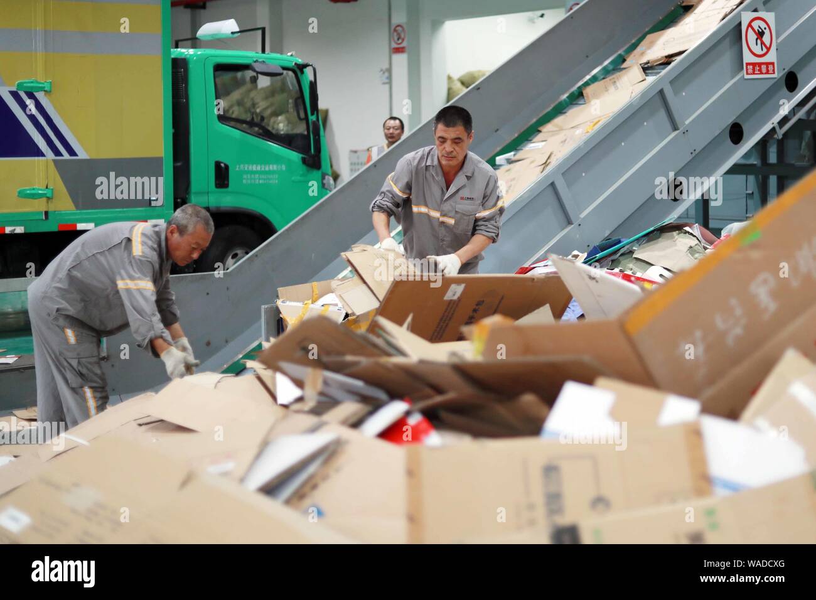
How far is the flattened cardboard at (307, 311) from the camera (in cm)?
378.5
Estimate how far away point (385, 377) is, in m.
1.820
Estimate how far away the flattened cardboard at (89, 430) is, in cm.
265.2
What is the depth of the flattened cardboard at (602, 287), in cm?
241.6
